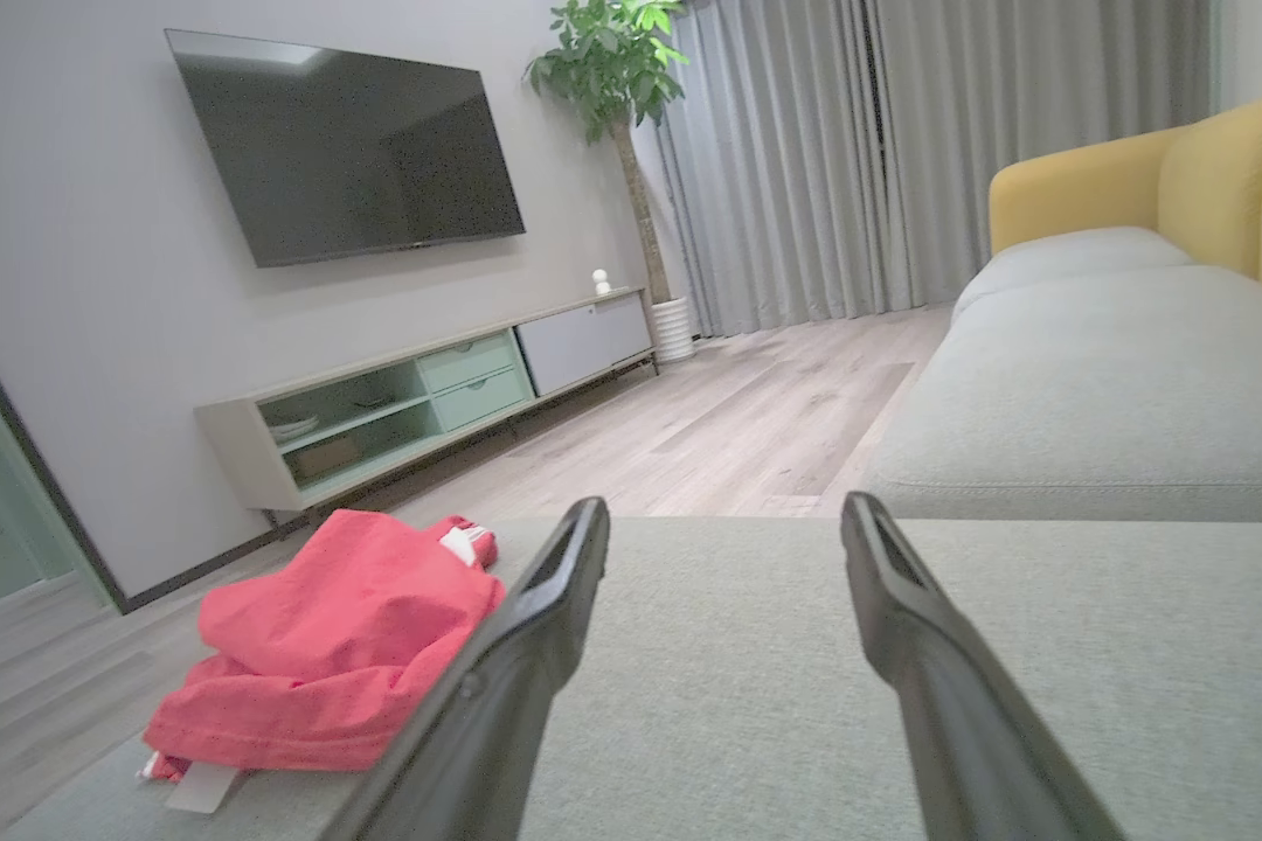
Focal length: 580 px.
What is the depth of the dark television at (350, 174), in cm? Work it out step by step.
Actual size: about 72.7 cm
Opposite edges: (335, 51), (361, 252)
Apparent size = sqrt((361 - 335)^2 + (252 - 51)^2) = 203 px
Distance = focal length * actual size / apparent size = 580 * 72.7 / 203 = 207.7 cm
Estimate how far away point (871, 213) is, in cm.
340.3
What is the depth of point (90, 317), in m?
1.52
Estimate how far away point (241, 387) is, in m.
1.85
